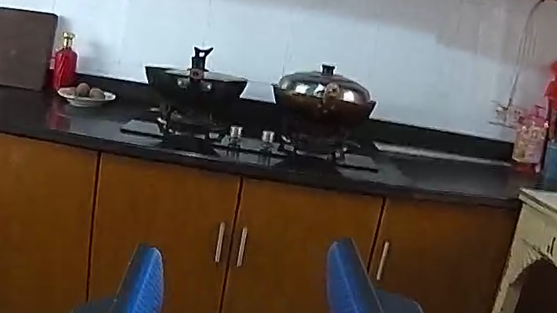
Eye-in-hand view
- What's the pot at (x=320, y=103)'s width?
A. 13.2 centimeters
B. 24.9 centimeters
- B
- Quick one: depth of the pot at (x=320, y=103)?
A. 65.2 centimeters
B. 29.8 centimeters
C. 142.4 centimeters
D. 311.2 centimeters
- C
